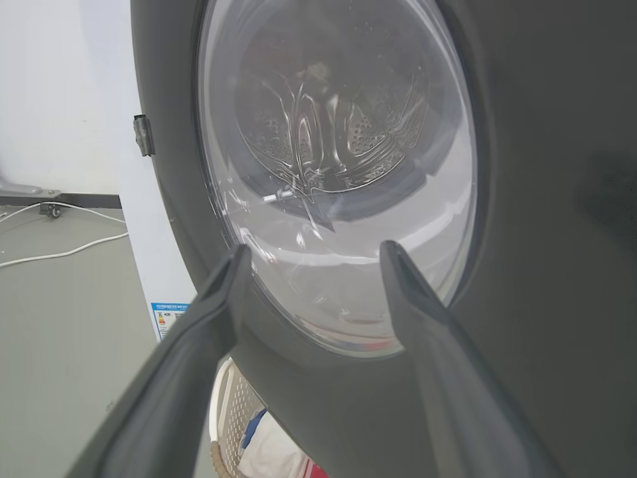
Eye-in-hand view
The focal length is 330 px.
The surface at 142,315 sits 73.7 cm from the camera.
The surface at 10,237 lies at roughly 94.0 cm from the camera.
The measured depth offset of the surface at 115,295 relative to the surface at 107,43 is 43.2 cm.
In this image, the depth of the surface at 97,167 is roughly 102.1 cm.
